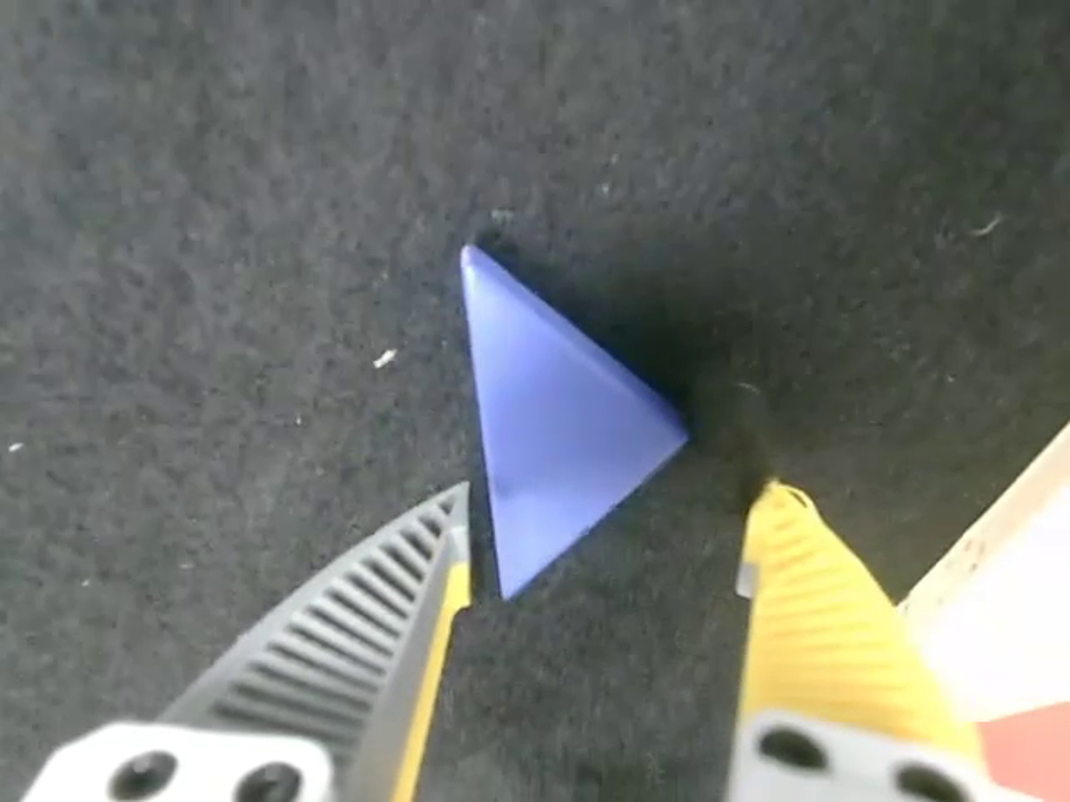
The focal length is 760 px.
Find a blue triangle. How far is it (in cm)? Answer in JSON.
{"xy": [560, 426], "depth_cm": 12.5}
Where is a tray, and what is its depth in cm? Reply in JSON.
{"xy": [1003, 553], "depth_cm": 14.1}
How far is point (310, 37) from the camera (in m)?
0.099
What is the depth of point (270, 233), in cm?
11.1
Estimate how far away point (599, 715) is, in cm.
16.7
